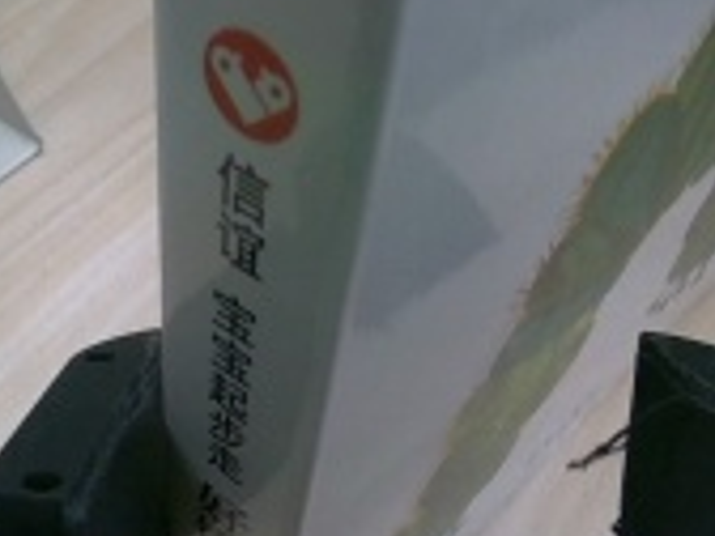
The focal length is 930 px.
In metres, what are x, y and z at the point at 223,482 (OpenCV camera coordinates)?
(-0.012, 0.020, 0.082)

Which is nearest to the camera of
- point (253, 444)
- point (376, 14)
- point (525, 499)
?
point (376, 14)

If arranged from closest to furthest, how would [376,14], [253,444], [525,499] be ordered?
[376,14] < [253,444] < [525,499]

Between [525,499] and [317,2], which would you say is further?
[525,499]

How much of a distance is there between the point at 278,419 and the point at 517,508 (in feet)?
0.37

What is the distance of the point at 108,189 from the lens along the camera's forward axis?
205mm

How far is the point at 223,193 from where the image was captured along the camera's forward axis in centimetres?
6.4

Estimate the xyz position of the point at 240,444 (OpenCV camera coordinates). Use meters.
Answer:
(-0.010, 0.015, 0.078)

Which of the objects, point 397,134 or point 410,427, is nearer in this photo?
point 397,134

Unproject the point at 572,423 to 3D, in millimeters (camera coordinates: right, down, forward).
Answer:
(42, 31, 183)

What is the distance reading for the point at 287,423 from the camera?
7.3cm

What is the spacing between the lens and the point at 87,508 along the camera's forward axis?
0.226 ft

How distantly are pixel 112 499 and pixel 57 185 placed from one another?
0.14m

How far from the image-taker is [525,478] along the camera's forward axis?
17.5 centimetres

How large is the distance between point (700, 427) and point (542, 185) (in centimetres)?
2.8

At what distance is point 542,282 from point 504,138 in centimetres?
3.1

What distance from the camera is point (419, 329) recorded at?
77 mm

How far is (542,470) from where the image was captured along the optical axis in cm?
18.2

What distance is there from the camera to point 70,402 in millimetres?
82

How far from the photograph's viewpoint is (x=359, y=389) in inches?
2.87

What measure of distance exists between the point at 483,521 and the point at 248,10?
0.13 meters

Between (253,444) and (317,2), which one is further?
(253,444)

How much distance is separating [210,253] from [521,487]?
0.12m
